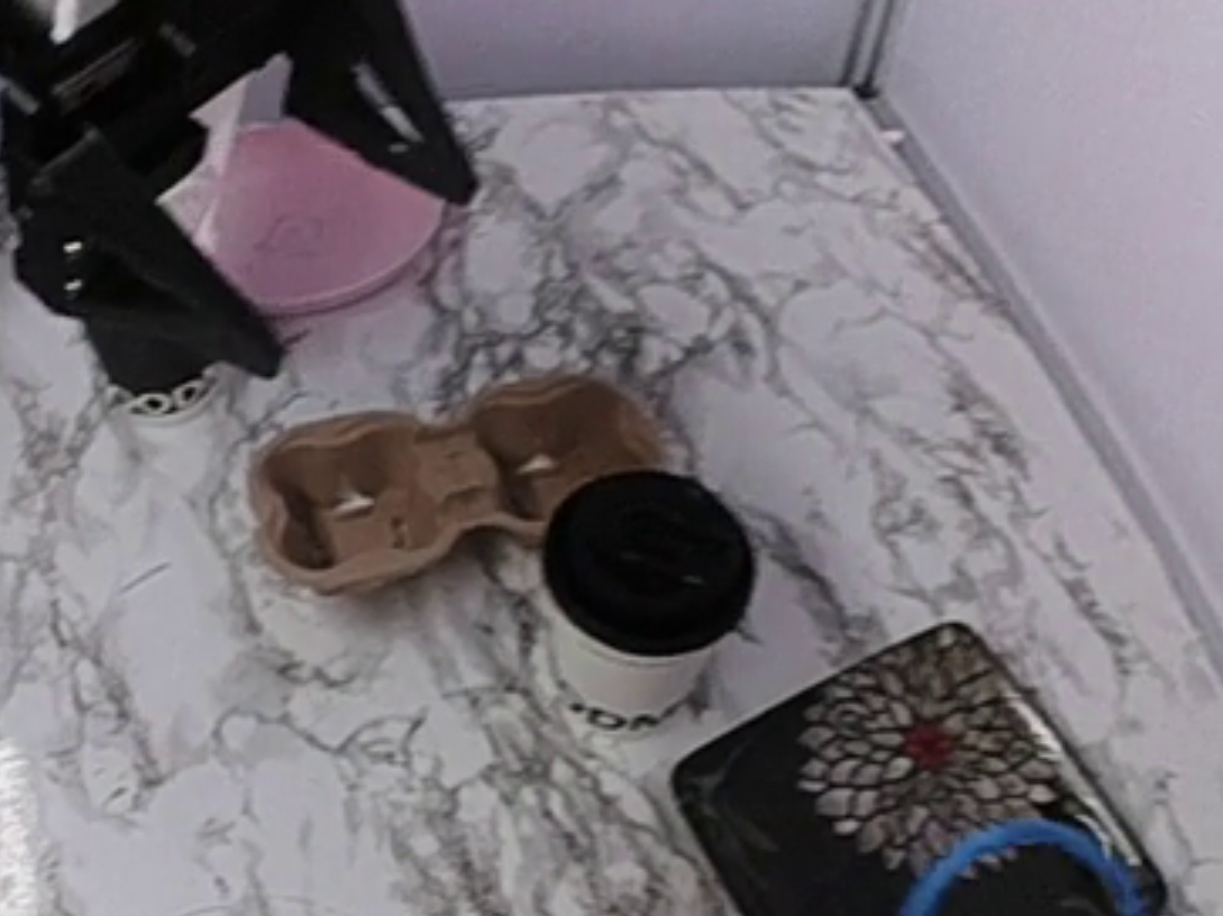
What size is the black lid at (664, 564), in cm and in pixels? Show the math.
True size: about 8.5 cm
Edge pixels: (544, 564), (753, 564)
Size in pixels = 753 - 544 = 209 px
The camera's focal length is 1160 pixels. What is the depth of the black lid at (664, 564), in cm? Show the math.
Depth = focal length * true size / size in pixels = 1160 * 8.5 / 209 = 47.2 cm
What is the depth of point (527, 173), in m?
0.798
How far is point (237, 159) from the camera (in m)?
0.759
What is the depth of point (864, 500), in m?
0.658
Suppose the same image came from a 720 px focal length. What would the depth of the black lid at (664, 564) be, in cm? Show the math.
Depth = focal length * true size / size in pixels = 720 * 8.5 / 209 = 29.3 cm
